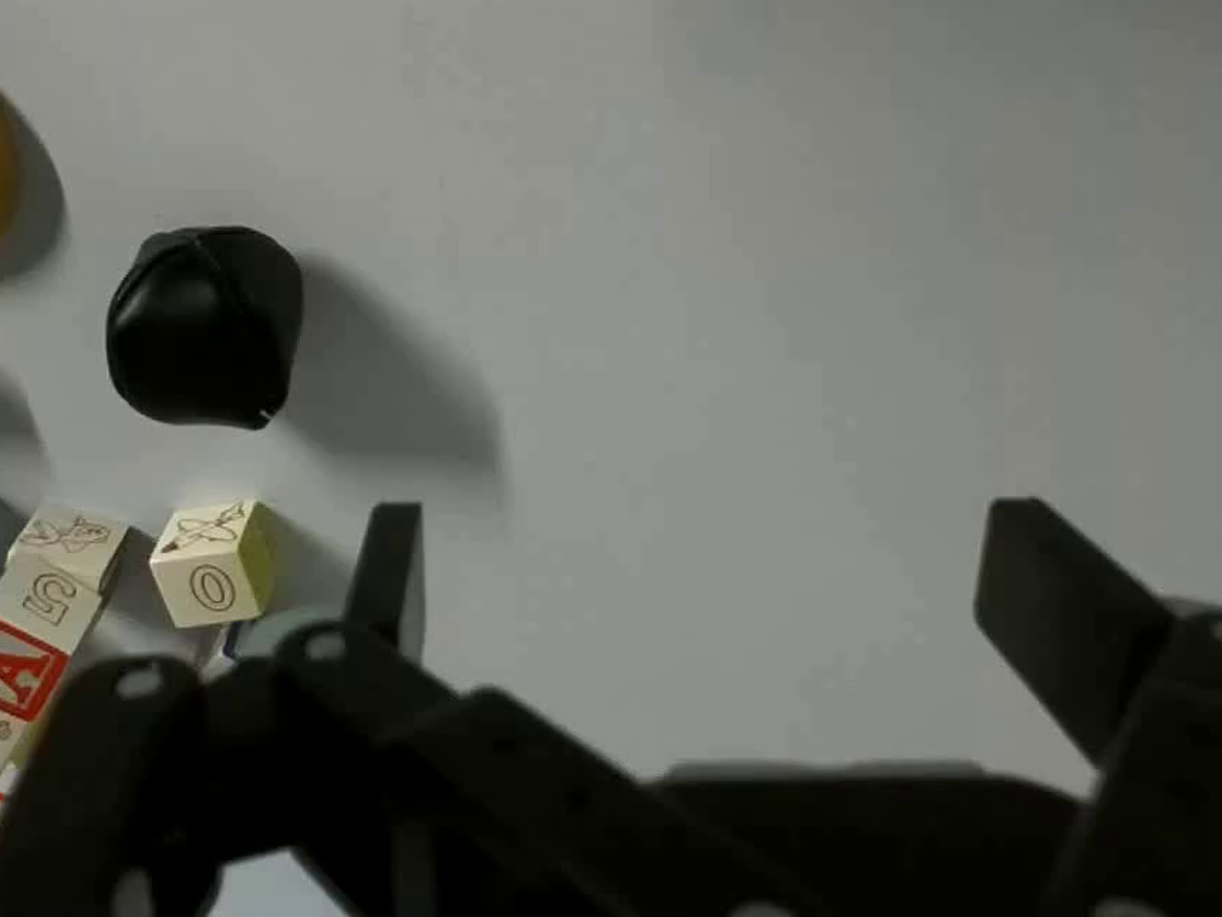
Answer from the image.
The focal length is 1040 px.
The real-world width of the yellow-sided cube is close to four centimetres.
Measured in 3D, the distance from the yellow-sided cube at pixel (212, 563) to the column at pixel (7, 668) is eight centimetres.
Measured from the camera, the farther of the black ball and the column is the column.
